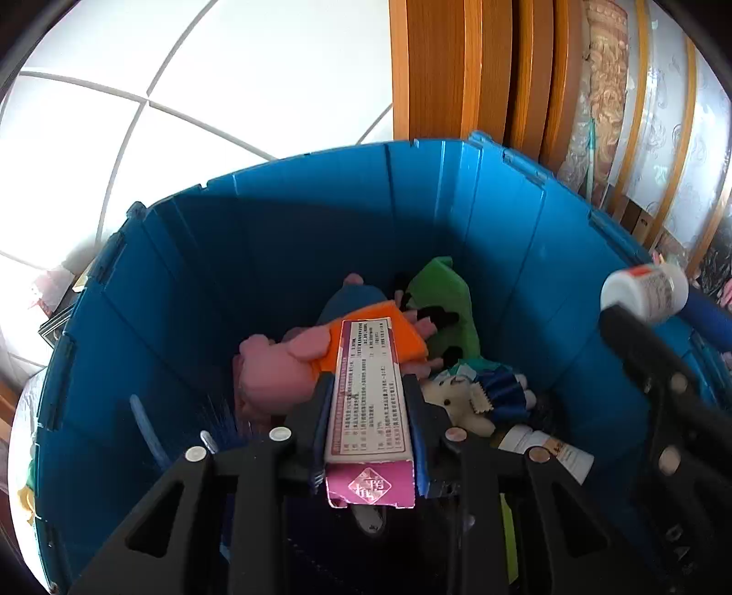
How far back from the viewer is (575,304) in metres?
0.185

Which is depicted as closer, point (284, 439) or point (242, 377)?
point (284, 439)

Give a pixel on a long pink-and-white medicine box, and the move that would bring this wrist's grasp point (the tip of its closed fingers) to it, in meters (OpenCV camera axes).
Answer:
(367,403), offset (0.001, -0.001, -0.032)

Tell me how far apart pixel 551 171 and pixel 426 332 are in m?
0.627

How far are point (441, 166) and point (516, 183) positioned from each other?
0.101 meters

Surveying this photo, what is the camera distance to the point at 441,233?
0.355 meters

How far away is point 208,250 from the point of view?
0.280m

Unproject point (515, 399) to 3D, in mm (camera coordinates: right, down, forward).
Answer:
(120, 72, 193)

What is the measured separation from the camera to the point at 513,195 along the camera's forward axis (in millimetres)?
229

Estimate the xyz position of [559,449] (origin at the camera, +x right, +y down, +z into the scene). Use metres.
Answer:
(0.140, 0.101, 0.149)

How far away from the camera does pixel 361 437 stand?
84mm

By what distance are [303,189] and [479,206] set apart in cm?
19.5

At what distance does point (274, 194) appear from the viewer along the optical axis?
10.42 inches

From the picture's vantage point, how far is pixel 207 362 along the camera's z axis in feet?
0.898

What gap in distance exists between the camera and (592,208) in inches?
5.96

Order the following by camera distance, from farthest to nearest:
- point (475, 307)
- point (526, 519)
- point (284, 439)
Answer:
point (475, 307), point (284, 439), point (526, 519)

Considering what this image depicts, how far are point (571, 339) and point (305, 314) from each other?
0.321 m

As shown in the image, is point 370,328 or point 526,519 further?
point 370,328

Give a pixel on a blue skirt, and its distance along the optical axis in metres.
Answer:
(509, 396), 0.197 metres
